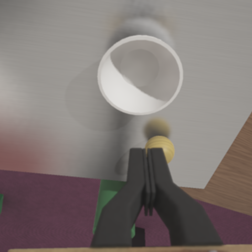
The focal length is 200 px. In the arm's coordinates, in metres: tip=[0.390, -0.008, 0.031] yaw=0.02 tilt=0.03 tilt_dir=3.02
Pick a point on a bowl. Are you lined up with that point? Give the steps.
Bowl: at (140, 75)
Going straight down, the gripper lands at: (140, 72)
Gap right in the image ≈ -0.001 m
Gap up in the image ≈ -0.003 m
Image right, in the arm's axes = (cos(yaw), sin(yaw)) = (cos(0.02), sin(0.02)) = (1.000, 0.020)
Image up, in the arm's axes = (-sin(yaw), cos(yaw)) = (-0.020, 1.000)
Move = gap right × image right + gap up × image up = -0.001 × (1.000, 0.020) + (-0.003) × (-0.020, 1.000) = (-0.001, -0.003) m
Goal = tip + move = (0.390, -0.008) + (-0.001, -0.003) = (0.389, -0.011) m
Distance to move = √((-0.001)² + (-0.003)²) = 0.003 m
Lined up (within 0.02 m)? 0.003 < 0.02, so yes
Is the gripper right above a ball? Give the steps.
Ball: at (163, 144)
Going straight down, the gripper lands at: (140, 72)
Gap right in the image ≈ 0.030 m
Gap up in the image ≈ -0.085 m
Image right, in the arm's axes = (cos(yaw), sin(yaw)) = (cos(0.02), sin(0.02)) = (1.000, 0.020)
Image up, in the arm's axes = (-sin(yaw), cos(yaw)) = (-0.020, 1.000)
Move = gap right × image right + gap up × image up = 0.030 × (1.000, 0.020) + (-0.085) × (-0.020, 1.000) = (0.032, -0.084) m
Goal = tip + move = (0.390, -0.008) + (0.032, -0.084) = (0.422, -0.092) m
Distance to move = √(0.032² + (-0.084)²) = 0.090 m
Lined up (within 0.02 m)? 0.090 ≥ 0.02, so no
